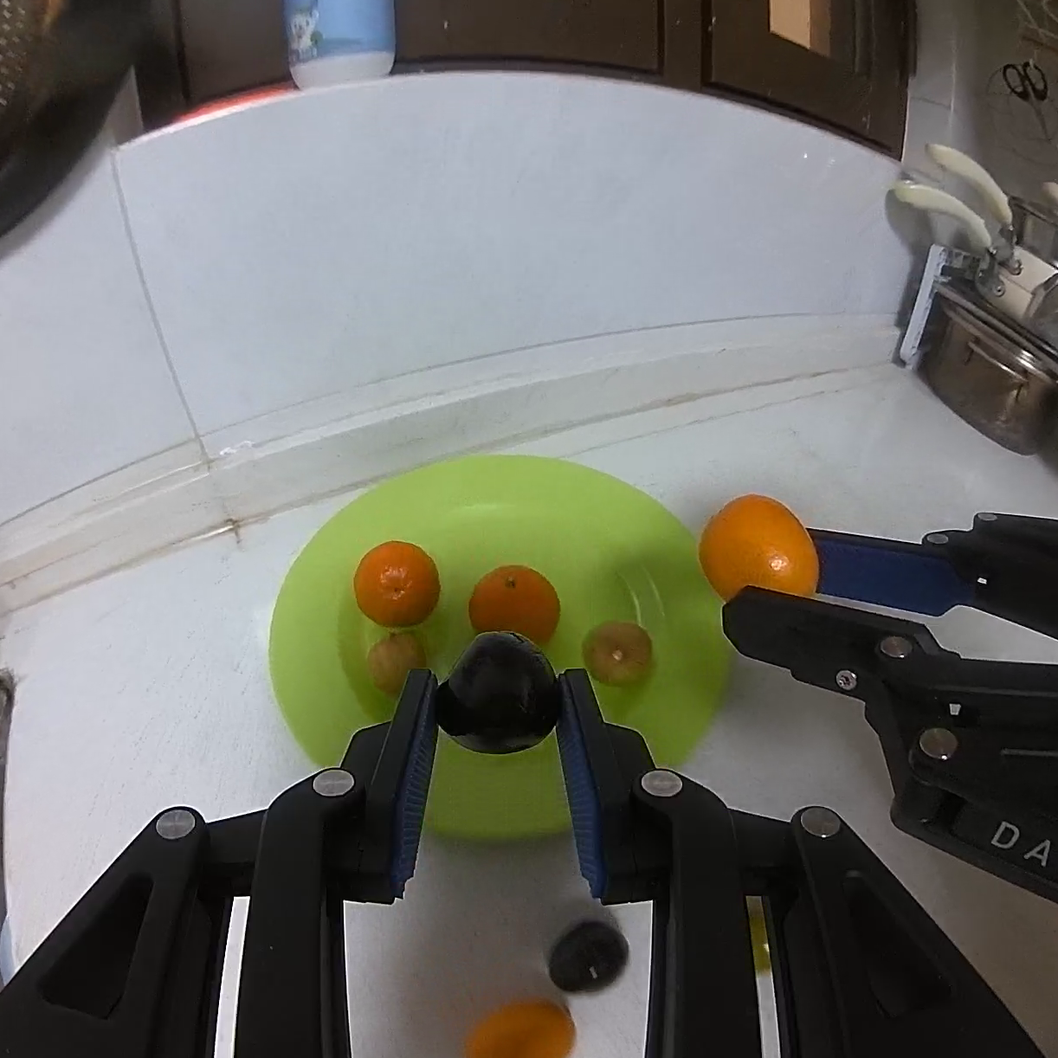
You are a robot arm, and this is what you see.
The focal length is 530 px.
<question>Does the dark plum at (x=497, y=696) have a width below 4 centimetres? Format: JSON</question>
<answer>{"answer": true}</answer>
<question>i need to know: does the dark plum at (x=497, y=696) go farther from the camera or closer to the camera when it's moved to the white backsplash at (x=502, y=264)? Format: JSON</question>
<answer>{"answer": "farther"}</answer>
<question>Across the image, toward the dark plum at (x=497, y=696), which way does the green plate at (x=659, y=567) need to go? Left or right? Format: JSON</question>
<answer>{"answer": "left"}</answer>
